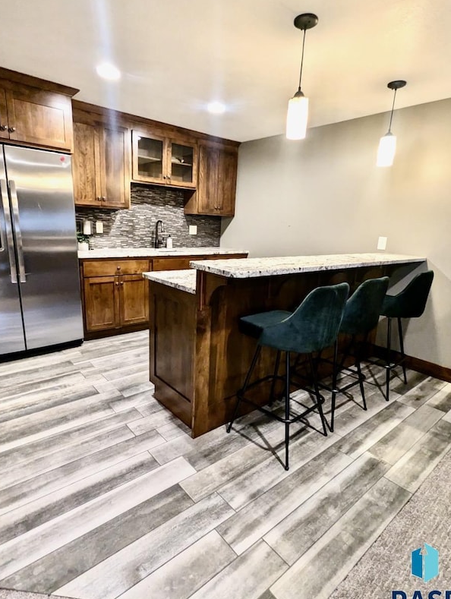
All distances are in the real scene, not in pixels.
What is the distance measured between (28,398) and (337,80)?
3354 mm

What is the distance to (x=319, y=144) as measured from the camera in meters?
3.63

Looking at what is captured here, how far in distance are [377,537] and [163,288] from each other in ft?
5.53

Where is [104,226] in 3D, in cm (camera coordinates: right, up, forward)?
(-147, 89, 388)

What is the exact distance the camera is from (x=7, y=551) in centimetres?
131

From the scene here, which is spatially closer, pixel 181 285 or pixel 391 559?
pixel 391 559

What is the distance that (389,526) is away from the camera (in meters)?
1.51

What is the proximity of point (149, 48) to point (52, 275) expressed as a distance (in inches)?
80.2

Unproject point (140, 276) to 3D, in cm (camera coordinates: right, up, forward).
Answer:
(-98, 26, 370)

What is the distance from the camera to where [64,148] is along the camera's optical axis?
287 cm

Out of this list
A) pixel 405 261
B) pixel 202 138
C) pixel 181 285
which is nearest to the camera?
pixel 181 285

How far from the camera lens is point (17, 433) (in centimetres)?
200

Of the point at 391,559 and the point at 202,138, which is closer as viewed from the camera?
the point at 391,559

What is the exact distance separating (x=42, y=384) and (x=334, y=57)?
321 centimetres

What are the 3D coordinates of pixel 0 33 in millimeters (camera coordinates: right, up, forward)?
(-1403, 1661, 1956)

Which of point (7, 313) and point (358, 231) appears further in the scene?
point (358, 231)

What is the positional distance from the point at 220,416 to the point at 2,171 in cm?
259

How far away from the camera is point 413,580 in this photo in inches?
50.8

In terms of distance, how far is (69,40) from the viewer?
202 centimetres

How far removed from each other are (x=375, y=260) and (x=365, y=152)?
147 cm

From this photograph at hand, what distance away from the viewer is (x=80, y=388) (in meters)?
2.55

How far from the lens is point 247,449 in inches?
76.4

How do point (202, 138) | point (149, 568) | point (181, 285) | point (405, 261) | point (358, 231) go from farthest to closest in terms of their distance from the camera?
1. point (202, 138)
2. point (358, 231)
3. point (405, 261)
4. point (181, 285)
5. point (149, 568)
